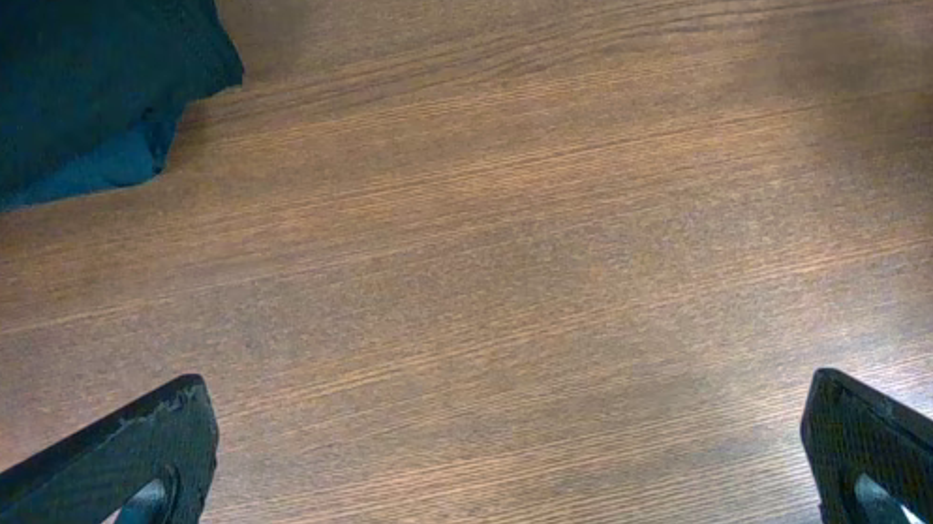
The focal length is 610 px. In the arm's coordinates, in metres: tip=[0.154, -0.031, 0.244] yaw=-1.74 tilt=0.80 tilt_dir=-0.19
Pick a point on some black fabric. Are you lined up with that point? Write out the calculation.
Black fabric: pixel (72, 40)
Where the gripper would land, going straight down: (500, 410)
Offset right in the picture ≈ -0.229 m
Offset up in the picture ≈ 0.179 m
Picture right, in the arm's axes = (cos(yaw), sin(yaw)) = (cos(-1.74), sin(-1.74)) = (-0.168, -0.986)
Picture up, in the arm's axes = (-sin(yaw), cos(yaw)) = (0.986, -0.168)
Move = offset right × picture right + offset up × picture up = -0.229 × (-0.168, -0.986) + 0.179 × (0.986, -0.168) = (0.215, 0.196) m
Target = tip + move = (0.154, -0.031) + (0.215, 0.196) = (0.369, 0.165) m
Length of the move = √(0.215² + 0.196²) = 0.291 m
Lined up (within 0.02 m)? 0.291 ≥ 0.02, so no
